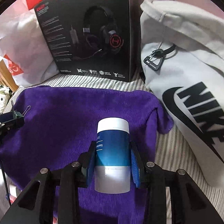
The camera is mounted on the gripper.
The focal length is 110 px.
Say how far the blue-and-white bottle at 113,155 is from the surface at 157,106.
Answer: about 9.3cm
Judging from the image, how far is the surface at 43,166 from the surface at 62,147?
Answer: about 5.4cm
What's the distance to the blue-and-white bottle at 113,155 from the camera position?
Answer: about 8.3cm
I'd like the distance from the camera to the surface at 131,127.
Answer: about 16.3cm
